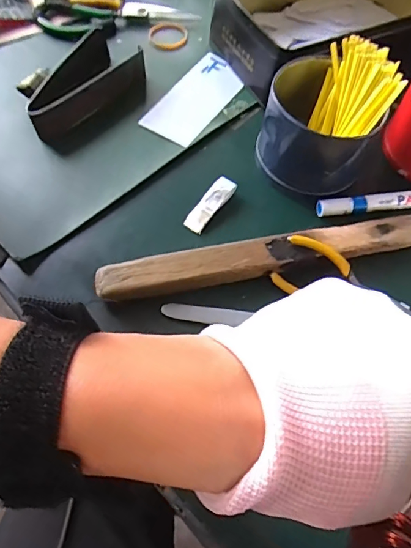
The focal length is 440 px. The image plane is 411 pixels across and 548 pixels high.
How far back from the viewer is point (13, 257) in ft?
1.170

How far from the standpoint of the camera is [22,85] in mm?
430

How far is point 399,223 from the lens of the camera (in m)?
0.375

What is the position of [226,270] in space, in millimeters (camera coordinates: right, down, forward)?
(17, -3, 345)

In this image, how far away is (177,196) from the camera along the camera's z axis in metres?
0.402

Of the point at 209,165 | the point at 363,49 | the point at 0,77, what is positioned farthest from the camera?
the point at 0,77

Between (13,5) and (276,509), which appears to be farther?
(13,5)

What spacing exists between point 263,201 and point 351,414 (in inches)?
11.29

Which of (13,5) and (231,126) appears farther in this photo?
(13,5)

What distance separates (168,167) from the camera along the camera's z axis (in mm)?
420

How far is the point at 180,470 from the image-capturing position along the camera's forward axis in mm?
135

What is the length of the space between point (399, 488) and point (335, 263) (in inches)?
8.53

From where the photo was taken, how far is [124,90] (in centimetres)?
46.2

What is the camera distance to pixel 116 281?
33.6cm

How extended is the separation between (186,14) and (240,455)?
1.765ft

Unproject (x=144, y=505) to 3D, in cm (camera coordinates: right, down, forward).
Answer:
(-5.8, 21.9, 41.7)

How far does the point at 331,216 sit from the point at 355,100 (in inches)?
3.92

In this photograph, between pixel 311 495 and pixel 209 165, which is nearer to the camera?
pixel 311 495

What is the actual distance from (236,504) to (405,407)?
0.219 ft

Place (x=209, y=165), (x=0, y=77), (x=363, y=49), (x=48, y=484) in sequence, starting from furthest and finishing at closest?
(x=0, y=77) > (x=209, y=165) > (x=363, y=49) > (x=48, y=484)

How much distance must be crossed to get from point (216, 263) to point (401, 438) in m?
0.216

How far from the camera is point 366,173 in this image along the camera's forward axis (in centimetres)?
49.8

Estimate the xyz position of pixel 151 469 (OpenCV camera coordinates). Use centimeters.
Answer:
(-1.6, 5.9, 13.4)
